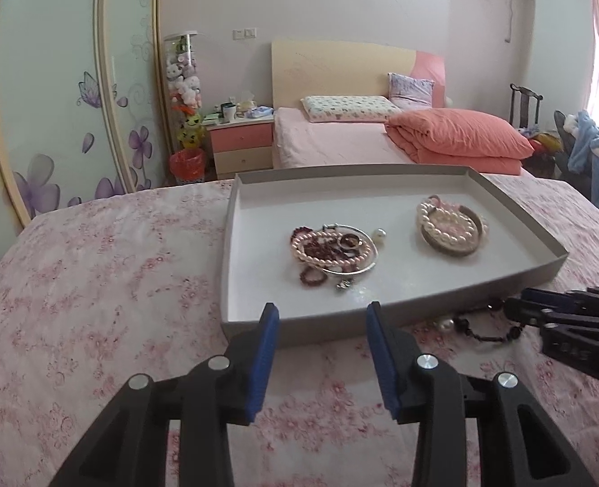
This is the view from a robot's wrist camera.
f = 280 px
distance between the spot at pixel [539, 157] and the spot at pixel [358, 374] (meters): 2.49
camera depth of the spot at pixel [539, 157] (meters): 1.54
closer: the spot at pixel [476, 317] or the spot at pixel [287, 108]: spot at pixel [476, 317]
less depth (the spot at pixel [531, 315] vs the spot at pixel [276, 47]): spot at pixel [531, 315]
